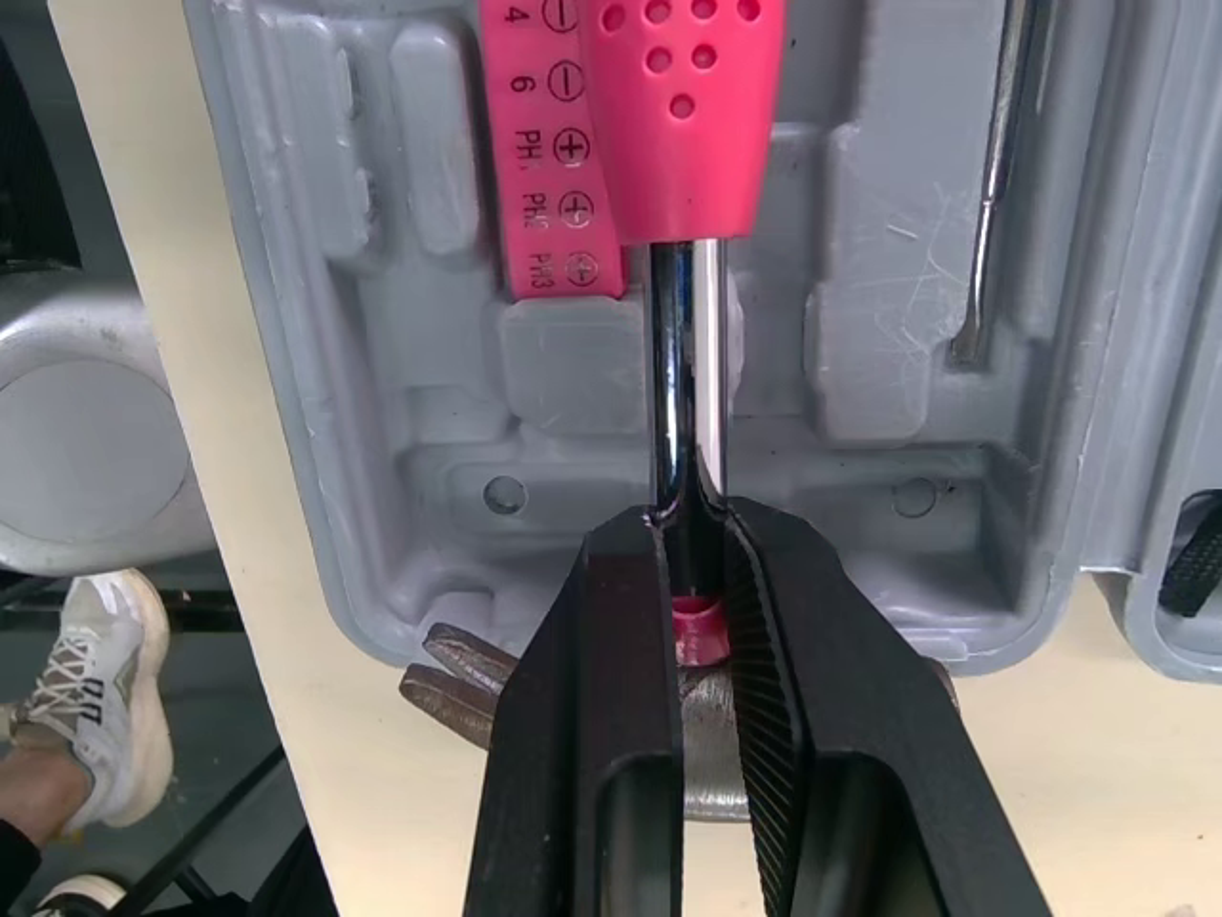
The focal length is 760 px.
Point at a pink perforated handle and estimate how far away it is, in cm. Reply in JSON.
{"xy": [680, 71], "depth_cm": 7.3}
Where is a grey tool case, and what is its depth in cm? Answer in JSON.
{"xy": [961, 153], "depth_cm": 9.6}
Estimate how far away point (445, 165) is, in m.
0.100
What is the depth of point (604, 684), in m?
0.064
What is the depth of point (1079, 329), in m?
0.101
